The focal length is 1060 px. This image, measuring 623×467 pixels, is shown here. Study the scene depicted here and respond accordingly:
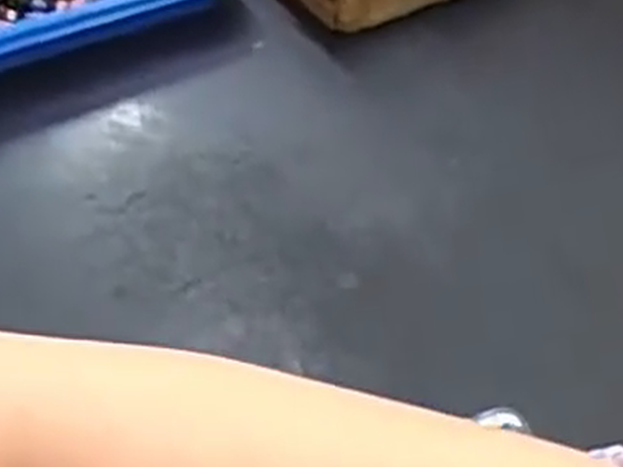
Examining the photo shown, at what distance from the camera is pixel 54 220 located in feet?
1.984

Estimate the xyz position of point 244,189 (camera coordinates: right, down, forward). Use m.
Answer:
(-0.036, -0.024, 0.596)

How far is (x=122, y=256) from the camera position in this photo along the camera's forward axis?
0.563 meters

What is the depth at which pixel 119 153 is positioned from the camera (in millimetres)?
627

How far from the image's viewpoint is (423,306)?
1.764 feet

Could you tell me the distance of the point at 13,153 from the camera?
639mm

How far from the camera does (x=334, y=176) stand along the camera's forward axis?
59.2 cm

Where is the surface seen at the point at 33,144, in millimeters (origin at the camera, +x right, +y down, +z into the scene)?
(-160, -52, 642)

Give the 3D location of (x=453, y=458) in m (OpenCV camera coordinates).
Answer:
(0.041, 0.065, 0.309)

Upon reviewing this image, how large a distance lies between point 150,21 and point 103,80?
61 millimetres

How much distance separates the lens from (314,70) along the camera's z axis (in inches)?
26.87

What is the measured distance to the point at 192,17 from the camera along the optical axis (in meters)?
0.724

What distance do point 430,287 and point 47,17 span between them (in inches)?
12.39

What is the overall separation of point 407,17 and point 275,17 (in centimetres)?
9.2

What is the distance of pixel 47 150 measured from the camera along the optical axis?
635mm
